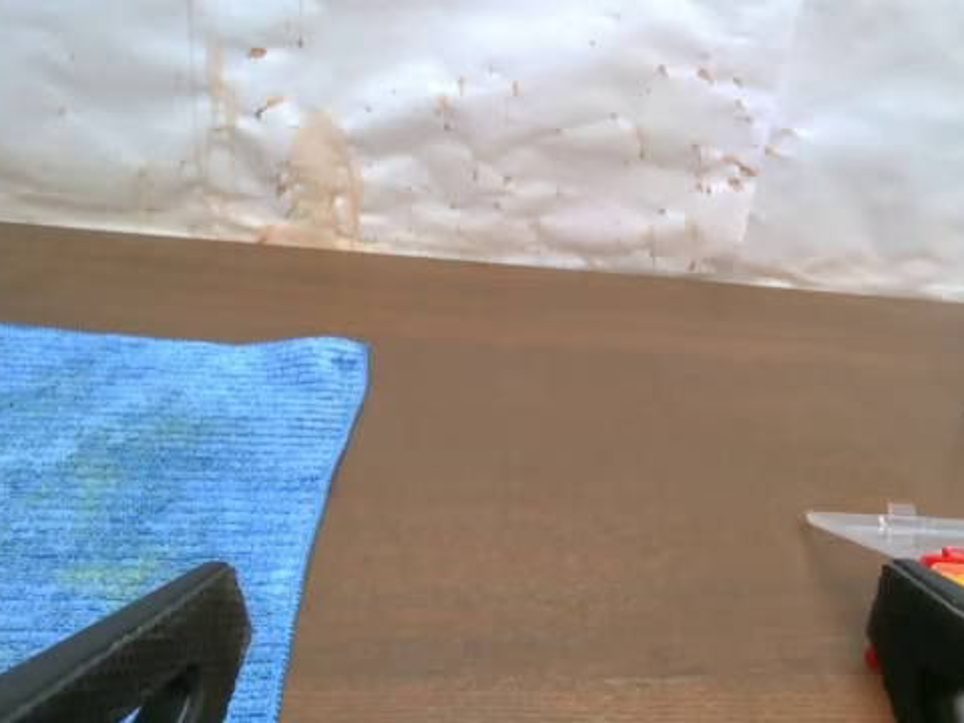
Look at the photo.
Query: What's the distance between the gripper's fingertips and the cloth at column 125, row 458?
Result: 31.9 centimetres
